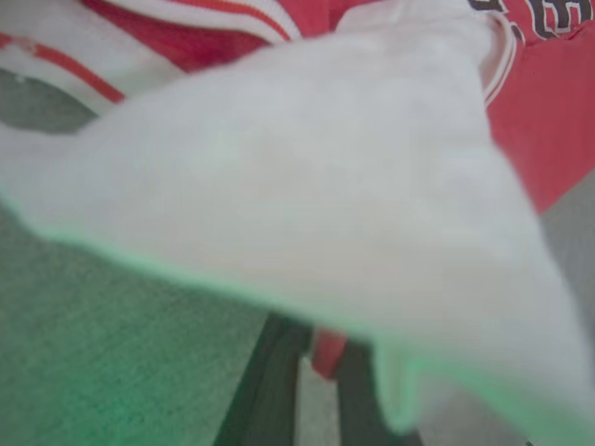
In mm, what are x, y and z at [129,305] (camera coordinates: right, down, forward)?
(-56, 27, 105)

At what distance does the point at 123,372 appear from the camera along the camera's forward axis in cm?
10.5

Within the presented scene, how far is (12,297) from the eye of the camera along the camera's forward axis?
9.3cm

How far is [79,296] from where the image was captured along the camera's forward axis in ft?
0.33

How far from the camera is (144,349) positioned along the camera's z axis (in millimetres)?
107

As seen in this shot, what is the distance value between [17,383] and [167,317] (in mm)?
44

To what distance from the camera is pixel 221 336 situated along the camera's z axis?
0.376ft

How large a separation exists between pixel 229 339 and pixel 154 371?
0.03 m

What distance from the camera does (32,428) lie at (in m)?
0.10

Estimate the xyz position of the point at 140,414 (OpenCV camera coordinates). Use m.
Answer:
(-0.053, 0.065, 0.106)

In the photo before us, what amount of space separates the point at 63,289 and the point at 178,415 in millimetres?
58

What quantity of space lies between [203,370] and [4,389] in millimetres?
57

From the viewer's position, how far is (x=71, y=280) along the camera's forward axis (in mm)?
99

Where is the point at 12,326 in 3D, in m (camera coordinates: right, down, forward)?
(-0.084, 0.031, 0.093)

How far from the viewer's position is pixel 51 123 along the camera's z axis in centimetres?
10.1

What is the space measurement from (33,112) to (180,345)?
91 millimetres

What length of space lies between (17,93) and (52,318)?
73 mm

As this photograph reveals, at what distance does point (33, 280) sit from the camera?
9.5 centimetres
